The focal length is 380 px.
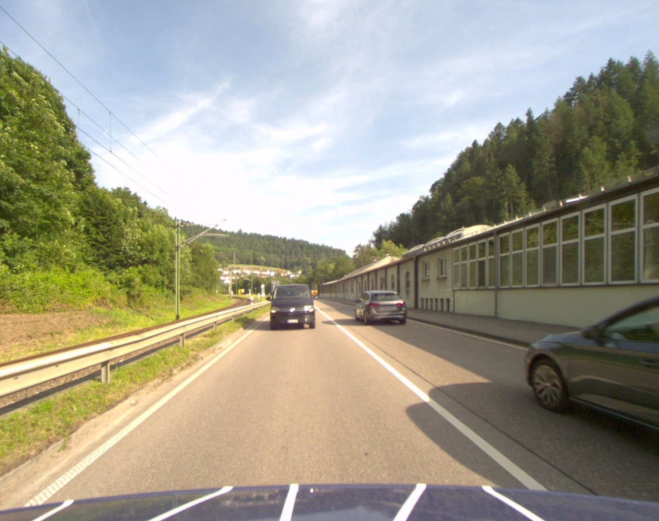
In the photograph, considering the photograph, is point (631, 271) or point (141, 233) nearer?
point (631, 271)

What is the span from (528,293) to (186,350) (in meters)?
13.1

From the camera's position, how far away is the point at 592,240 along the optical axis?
1253 cm

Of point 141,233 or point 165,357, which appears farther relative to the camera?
point 141,233

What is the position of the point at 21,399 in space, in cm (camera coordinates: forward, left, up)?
(360, 331, -147)

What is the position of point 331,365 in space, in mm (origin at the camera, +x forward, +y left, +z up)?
(8088, -12, -2323)

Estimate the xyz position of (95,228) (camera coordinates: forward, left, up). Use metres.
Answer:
(40.61, 26.50, 3.61)

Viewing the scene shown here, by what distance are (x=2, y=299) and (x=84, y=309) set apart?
6880 millimetres

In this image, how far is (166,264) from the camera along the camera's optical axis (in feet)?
155

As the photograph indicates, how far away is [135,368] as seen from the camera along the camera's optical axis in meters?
7.32

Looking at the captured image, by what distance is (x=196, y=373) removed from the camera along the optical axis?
7.69 metres

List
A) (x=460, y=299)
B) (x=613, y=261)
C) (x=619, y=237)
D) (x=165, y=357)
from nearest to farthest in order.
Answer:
(x=165, y=357)
(x=613, y=261)
(x=619, y=237)
(x=460, y=299)

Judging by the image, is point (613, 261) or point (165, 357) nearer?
point (165, 357)

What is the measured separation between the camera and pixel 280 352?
1039 cm

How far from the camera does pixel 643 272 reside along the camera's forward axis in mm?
10634

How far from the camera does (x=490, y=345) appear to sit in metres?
10.5

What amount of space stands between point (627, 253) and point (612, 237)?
1556 millimetres

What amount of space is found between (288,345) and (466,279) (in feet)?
41.8

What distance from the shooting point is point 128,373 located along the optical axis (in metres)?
6.67

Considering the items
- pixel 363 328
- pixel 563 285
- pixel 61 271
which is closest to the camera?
pixel 563 285

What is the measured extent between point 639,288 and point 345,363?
27.3ft

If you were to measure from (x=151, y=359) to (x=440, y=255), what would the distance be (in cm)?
2052

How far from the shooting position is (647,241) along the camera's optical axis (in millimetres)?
10765
